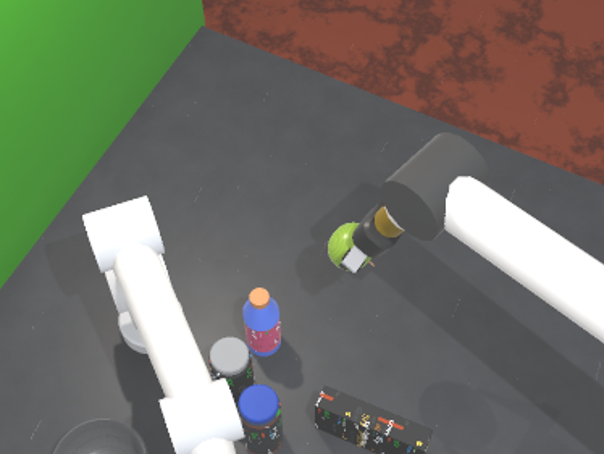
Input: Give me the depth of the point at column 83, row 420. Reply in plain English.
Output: Looking through the camera, the point at column 83, row 420 is about 152 centimeters away.
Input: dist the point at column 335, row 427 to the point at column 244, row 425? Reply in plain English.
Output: distance from the point at column 335, row 427 to the point at column 244, row 425 is roughly 15 centimeters
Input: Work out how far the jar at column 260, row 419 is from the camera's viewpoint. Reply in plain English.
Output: The distance from the camera to the jar at column 260, row 419 is 137 centimeters.
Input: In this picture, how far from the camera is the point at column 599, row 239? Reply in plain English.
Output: As far as I can tell, the point at column 599, row 239 is 169 centimeters from the camera.
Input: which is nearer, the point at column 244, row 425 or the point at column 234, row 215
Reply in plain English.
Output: Of the point at column 244, row 425 and the point at column 234, row 215, nearest the camera position is the point at column 244, row 425.
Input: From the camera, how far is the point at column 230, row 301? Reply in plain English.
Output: Measured from the camera, the point at column 230, row 301 is 164 centimeters away.
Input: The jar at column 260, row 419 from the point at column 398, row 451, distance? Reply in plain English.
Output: The distance from the jar at column 260, row 419 to the point at column 398, row 451 is 22 centimeters.
